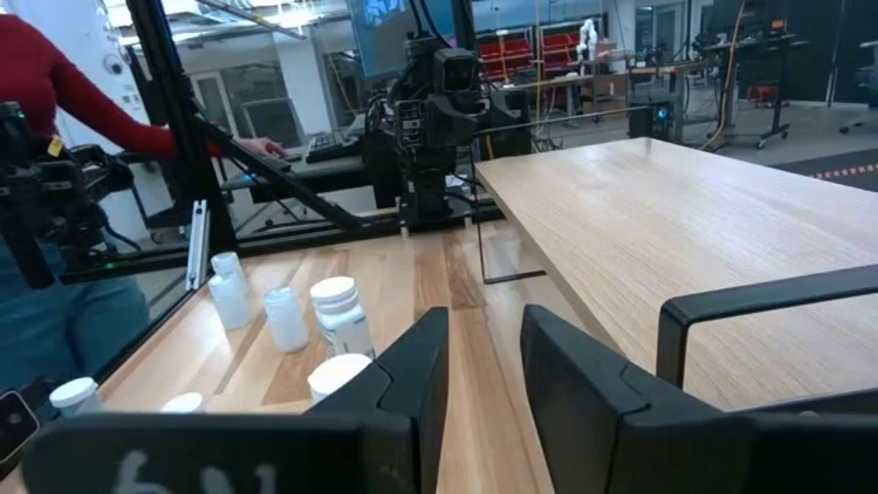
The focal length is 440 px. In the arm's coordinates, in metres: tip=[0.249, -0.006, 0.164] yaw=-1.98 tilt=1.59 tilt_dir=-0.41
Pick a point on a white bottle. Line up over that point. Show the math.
White bottle: pixel (343, 321)
Spot straight below the gripper: (500, 437)
Error right in the image ~ -0.115 m
Error up in the image ~ 0.240 m
Image right, in the arm's axes = (cos(yaw), sin(yaw)) = (cos(-1.98), sin(-1.98)) = (-0.398, -0.917)
Image up, in the arm's axes = (-sin(yaw), cos(yaw)) = (0.917, -0.398)
Move = error right * image right + error up * image up = -0.115 * (-0.398, -0.917) + 0.240 * (0.917, -0.398) = (0.266, 0.010) m
New position = tip + move = (0.249, -0.006) + (0.266, 0.010) = (0.515, 0.004) m
Length of the move = sqrt(0.266**2 + 0.010**2) = 0.266 m
Already lined up (within 0.02 m)? 0.266 >= 0.02, so no
